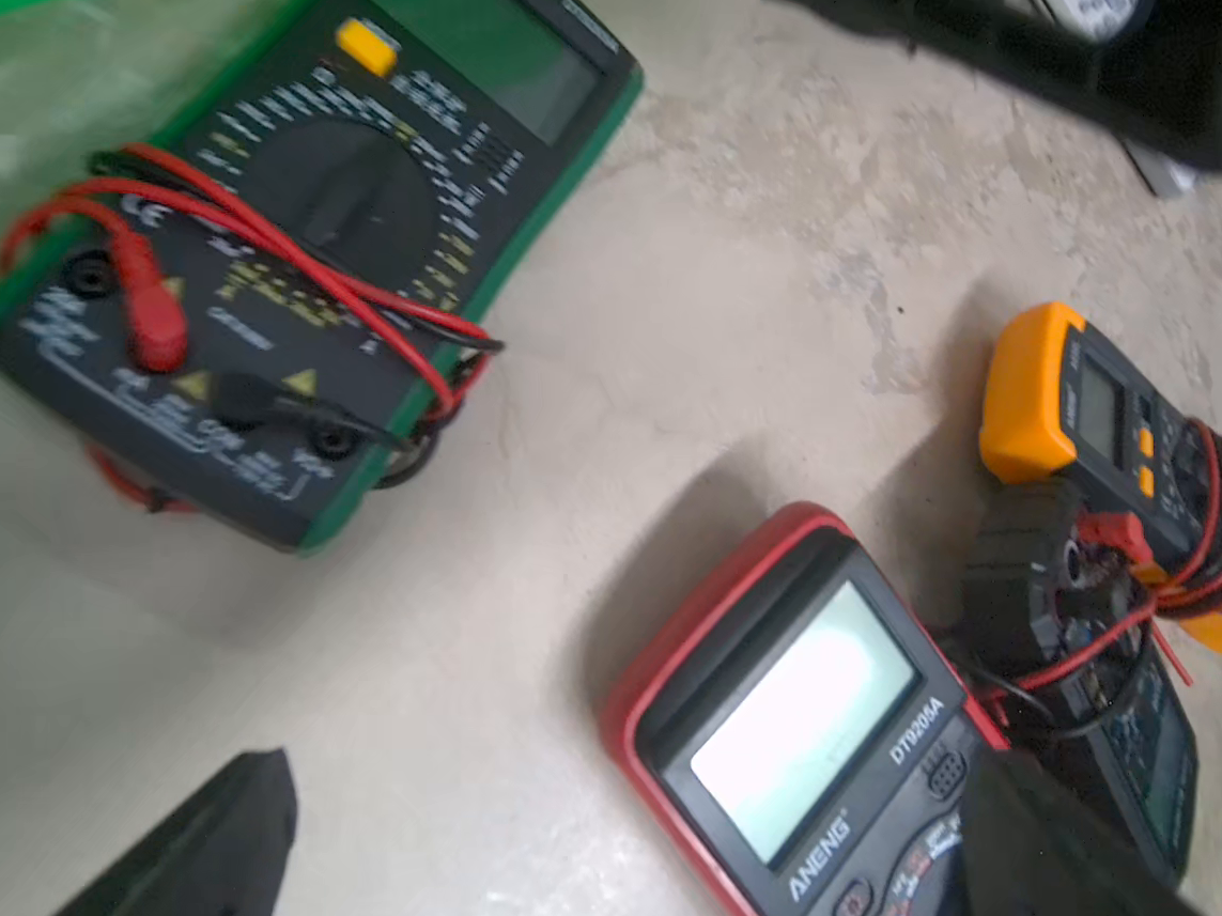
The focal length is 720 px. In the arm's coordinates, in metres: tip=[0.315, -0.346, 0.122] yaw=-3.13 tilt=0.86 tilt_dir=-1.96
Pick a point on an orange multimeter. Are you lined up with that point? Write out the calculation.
Orange multimeter: pixel (1076, 414)
Going straight down, the gripper lands at: (471, 708)
Gap right in the picture ≈ 0.195 m
Gap up in the picture ≈ 0.082 m
Picture right, in the arm's axes = (cos(yaw), sin(yaw)) = (cos(-3.13), sin(-3.13)) = (-1.000, -0.012)
Picture up, in the arm's axes = (-sin(yaw), cos(yaw)) = (0.012, -1.000)
Move = gap right * picture right + gap up * picture up = 0.195 * (-1.000, -0.012) + 0.082 * (0.012, -1.000) = (-0.194, -0.084) m
Target = tip + move = (0.315, -0.346) + (-0.194, -0.084) = (0.121, -0.430) m
Distance to move = sqrt((-0.194)^2 + (-0.084)^2) = 0.211 m
Lined up (within 0.02 m)? 0.211 >= 0.02, so no
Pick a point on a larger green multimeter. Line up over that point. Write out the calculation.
Larger green multimeter: pixel (413, 120)
Going straight down, the gripper lands at: (471, 708)
Gap right in the picture ≈ -0.029 m
Gap up in the picture ≈ 0.134 m
Picture right, in the arm's axes = (cos(yaw), sin(yaw)) = (cos(-3.13), sin(-3.13)) = (-1.000, -0.012)
Picture up, in the arm's axes = (-sin(yaw), cos(yaw)) = (0.012, -1.000)
Move = gap right * picture right + gap up * picture up = -0.029 * (-1.000, -0.012) + 0.134 * (0.012, -1.000) = (0.031, -0.134) m
Target = tip + move = (0.315, -0.346) + (0.031, -0.134) = (0.346, -0.480) m
Distance to move = sqrt(0.031^2 + (-0.134)^2) = 0.138 m
Lined up to begin with (within 0.02 m)? 0.138 >= 0.02, so no
